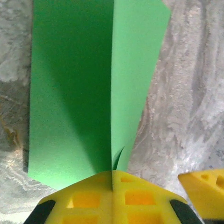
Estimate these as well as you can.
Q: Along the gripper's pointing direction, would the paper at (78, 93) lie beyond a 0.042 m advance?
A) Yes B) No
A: B
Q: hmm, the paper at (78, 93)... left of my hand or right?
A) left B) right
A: A
